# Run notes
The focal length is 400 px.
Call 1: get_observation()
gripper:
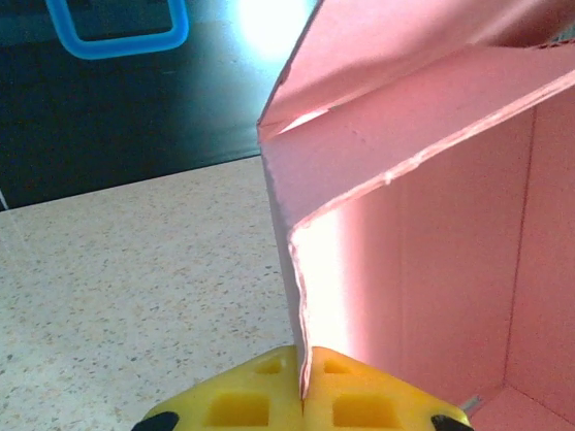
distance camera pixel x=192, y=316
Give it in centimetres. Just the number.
25.9
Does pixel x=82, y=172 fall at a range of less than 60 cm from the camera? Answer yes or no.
yes
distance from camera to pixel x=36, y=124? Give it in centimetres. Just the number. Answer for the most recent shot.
43.9
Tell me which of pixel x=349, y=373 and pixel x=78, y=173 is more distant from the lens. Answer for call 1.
pixel x=78, y=173
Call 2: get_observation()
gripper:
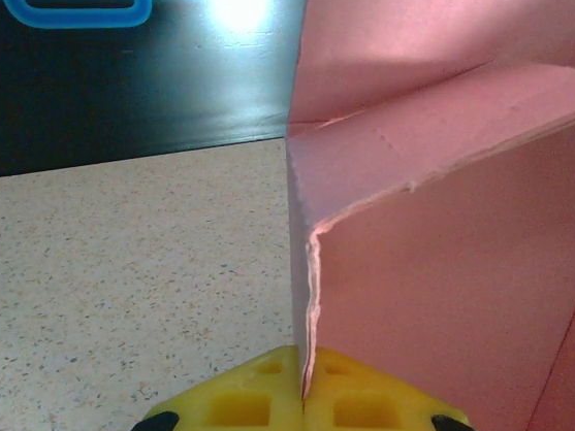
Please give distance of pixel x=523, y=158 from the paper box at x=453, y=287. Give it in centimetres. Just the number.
4.2
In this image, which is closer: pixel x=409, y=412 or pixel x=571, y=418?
pixel x=409, y=412
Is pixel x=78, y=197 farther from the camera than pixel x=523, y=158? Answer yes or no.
yes
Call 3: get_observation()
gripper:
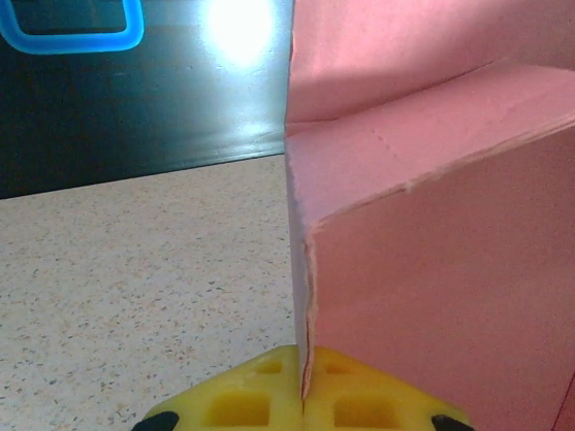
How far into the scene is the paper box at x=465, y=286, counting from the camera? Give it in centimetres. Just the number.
11.0
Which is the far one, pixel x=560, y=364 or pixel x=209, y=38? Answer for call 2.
pixel x=209, y=38
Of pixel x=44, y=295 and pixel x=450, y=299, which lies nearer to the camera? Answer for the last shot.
pixel x=450, y=299
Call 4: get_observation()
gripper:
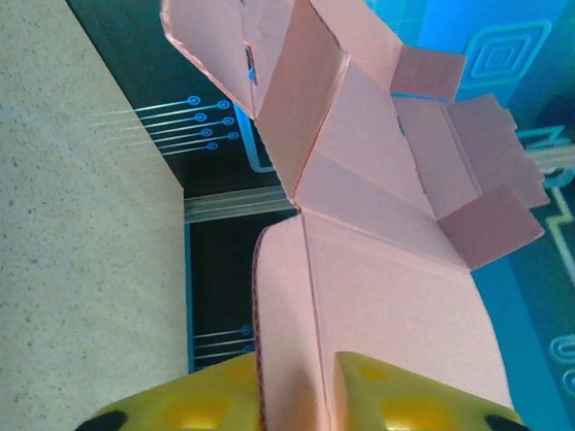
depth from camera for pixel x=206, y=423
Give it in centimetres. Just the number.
7.1
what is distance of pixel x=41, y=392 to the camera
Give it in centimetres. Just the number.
29.4
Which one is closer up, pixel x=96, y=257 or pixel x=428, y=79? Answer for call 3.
pixel x=428, y=79
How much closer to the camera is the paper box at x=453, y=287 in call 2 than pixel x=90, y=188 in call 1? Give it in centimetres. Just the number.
36.4
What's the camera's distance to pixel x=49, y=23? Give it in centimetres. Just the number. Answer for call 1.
41.1
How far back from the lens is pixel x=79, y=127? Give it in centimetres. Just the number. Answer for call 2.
44.9
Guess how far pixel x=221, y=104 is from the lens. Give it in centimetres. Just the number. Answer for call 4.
59.9
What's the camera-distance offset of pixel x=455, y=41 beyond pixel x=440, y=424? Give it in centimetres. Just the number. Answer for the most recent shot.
47.8
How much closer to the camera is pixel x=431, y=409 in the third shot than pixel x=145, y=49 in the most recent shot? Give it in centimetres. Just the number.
43.1
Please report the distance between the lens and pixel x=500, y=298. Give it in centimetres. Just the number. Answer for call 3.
11.3
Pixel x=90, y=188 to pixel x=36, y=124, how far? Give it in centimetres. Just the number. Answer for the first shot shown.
8.7
